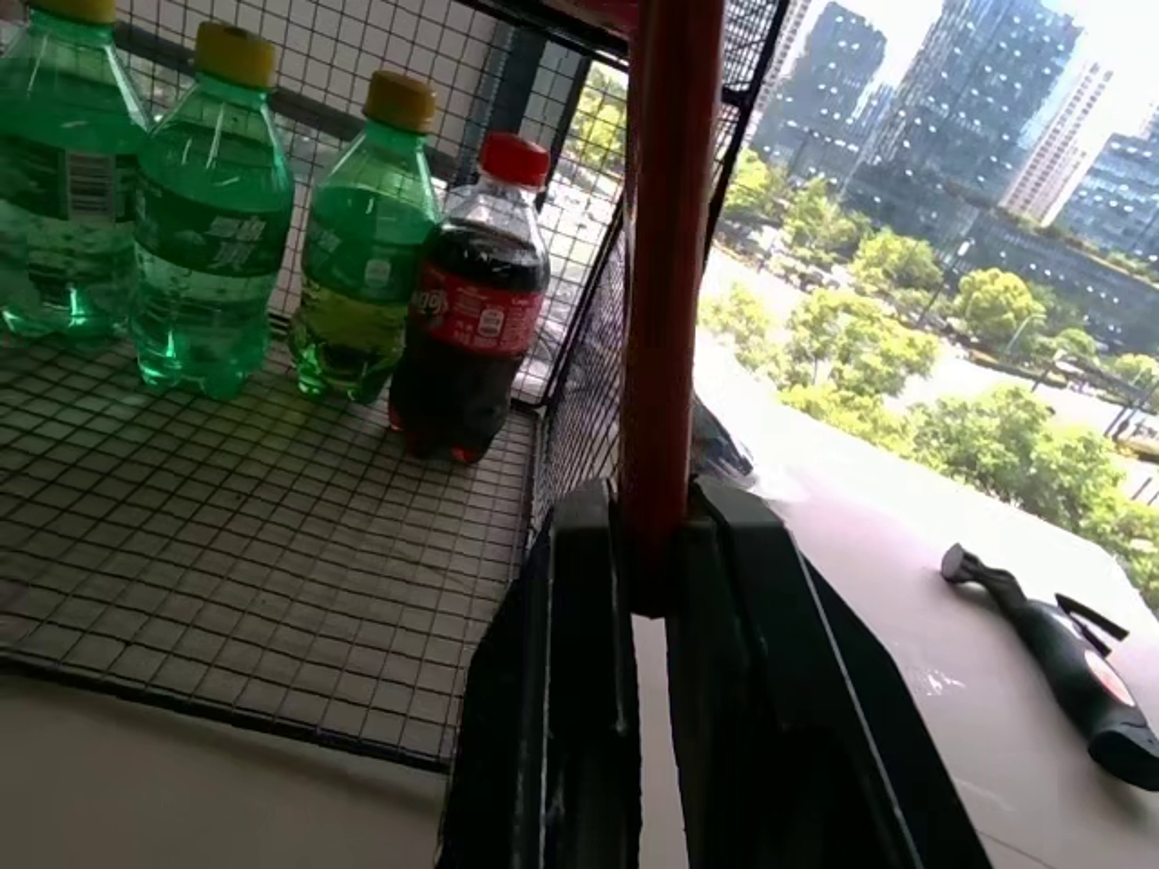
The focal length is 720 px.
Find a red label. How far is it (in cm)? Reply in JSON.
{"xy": [477, 317], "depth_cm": 32.3}
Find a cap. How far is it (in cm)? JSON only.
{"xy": [230, 53], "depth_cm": 26.5}
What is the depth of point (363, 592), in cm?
26.9
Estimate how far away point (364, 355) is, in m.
0.35
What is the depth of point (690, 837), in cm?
7.1
